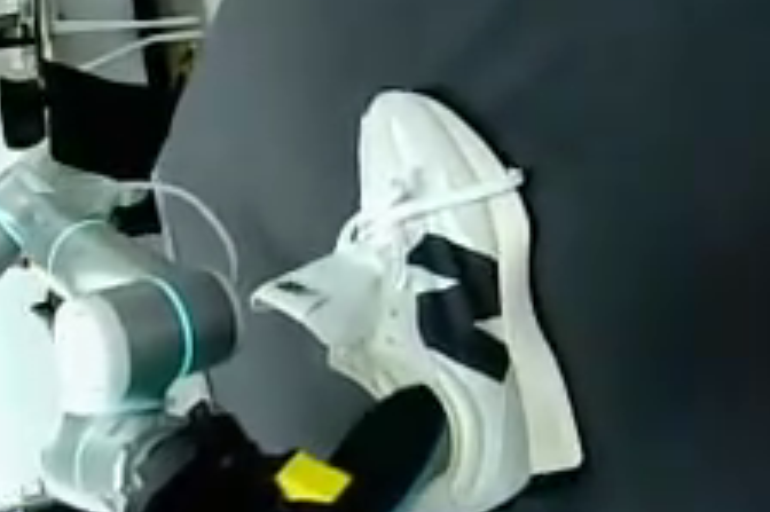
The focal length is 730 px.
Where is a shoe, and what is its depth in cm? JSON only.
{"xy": [421, 300], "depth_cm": 42.7}
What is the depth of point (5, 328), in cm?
326.9
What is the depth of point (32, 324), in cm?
332.3
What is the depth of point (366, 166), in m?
0.504
